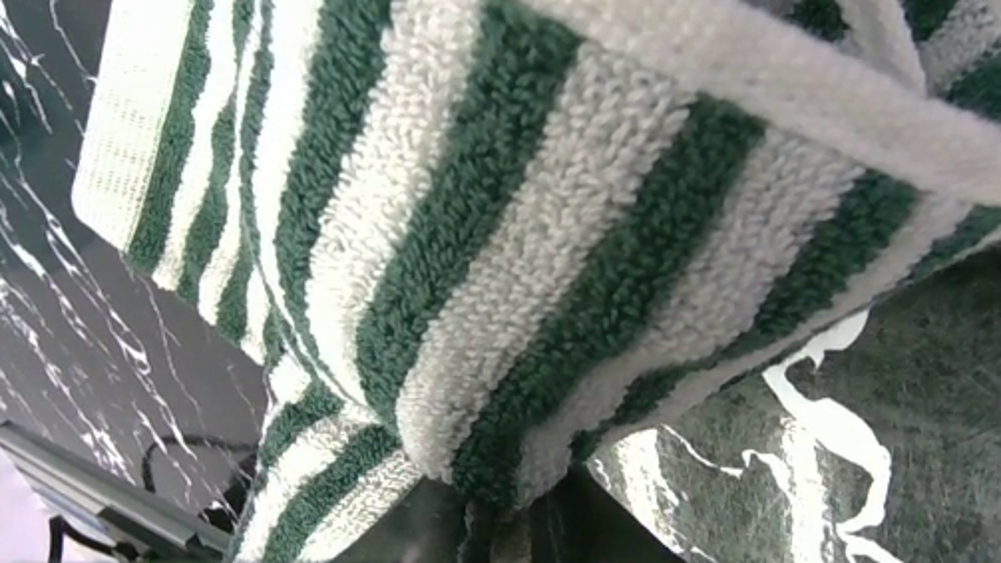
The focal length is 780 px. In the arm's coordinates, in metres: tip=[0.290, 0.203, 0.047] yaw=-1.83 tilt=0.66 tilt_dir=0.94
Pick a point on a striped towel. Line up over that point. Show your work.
Striped towel: at (518, 138)
Spot straight below the gripper: (618, 325)
Error right in the image ≈ 0.024 m (measured parallel to the ground, though from here the point appears left of the landing spot)
Error up in the image ≈ 0.075 m
Image right, in the arm's axes = (cos(yaw), sin(yaw)) = (cos(-1.83), sin(-1.83)) = (-0.256, -0.967)
Image up, in the arm's axes = (-sin(yaw), cos(yaw)) = (0.967, -0.256)
Move = error right · image right + error up · image up = 0.024 · (-0.256, -0.967) + 0.075 · (0.967, -0.256) = (0.066, -0.042) m
Target = tip + move = (0.290, 0.203) + (0.066, -0.042) = (0.356, 0.161) m
Length of the move = √(0.066² + (-0.042)²) = 0.078 m
Already lined up (within 0.02 m)? 0.078 ≥ 0.02, so no
